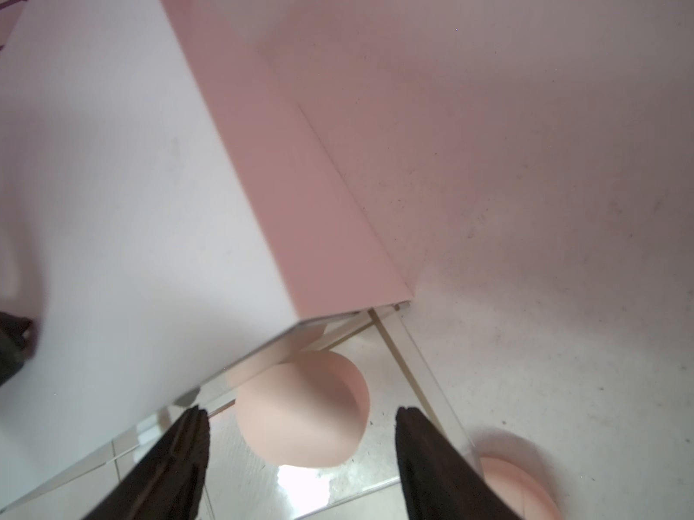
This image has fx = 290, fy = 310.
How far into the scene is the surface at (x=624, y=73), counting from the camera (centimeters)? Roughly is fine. 17 cm
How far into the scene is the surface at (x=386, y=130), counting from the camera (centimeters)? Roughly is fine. 20 cm
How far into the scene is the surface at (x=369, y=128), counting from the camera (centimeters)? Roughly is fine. 21 cm
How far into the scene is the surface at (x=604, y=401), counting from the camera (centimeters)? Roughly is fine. 15 cm
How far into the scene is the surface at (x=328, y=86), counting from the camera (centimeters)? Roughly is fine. 22 cm
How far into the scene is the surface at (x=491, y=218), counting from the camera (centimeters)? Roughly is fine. 18 cm
